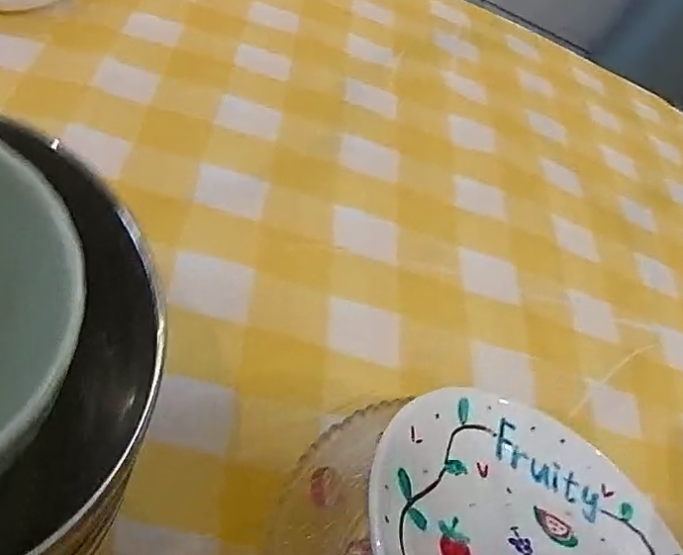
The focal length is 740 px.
The spot at pixel (123,139) lies at roughly 30.1 centimeters from the camera.
The spot at pixel (287,59) is more remote from the camera than the spot at pixel (188,340) by 13.8 centimeters.
The spot at pixel (195,474) is at a depth of 21.8 centimeters.
The depth of the spot at pixel (460,156) is 39.2 centimeters.
